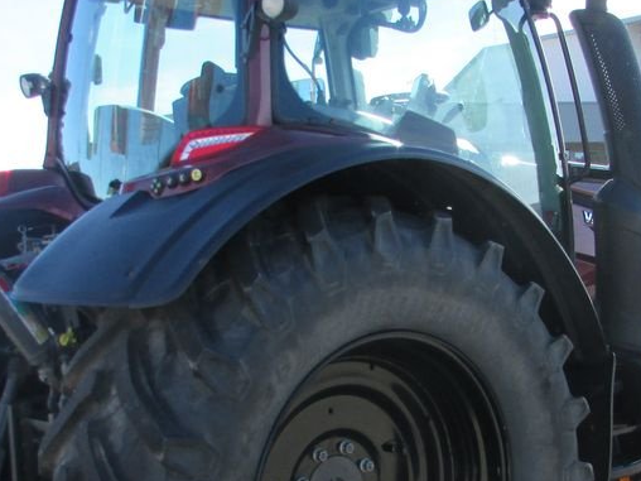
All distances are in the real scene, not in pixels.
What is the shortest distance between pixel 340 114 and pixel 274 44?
298mm

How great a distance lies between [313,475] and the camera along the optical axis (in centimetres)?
307

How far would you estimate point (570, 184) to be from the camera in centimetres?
419

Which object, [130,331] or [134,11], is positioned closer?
[130,331]

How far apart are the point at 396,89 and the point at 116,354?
1381 millimetres

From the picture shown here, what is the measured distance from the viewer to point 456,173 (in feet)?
10.4

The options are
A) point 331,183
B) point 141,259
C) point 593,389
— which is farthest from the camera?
point 593,389

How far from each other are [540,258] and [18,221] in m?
1.79

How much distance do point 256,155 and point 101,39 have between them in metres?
1.25

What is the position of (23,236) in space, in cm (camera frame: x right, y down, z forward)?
(-99, -1, 384)

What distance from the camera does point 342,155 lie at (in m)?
2.82

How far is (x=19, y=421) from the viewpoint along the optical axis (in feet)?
11.1

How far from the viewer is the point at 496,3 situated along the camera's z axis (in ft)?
12.9

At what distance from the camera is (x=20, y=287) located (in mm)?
2746

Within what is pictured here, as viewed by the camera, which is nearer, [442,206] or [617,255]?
[442,206]

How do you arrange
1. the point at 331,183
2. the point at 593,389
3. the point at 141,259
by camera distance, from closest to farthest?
the point at 141,259, the point at 331,183, the point at 593,389

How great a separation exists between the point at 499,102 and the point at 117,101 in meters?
1.29

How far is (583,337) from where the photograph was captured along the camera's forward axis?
11.9ft

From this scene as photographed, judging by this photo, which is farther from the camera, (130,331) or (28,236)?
(28,236)

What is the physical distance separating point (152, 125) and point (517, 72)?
4.31ft

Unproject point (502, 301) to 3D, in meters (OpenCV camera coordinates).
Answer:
(0.50, 0.17, 3.04)

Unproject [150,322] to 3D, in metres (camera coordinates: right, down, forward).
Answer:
(-0.39, 0.19, 2.64)

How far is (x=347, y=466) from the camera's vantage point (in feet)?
10.3
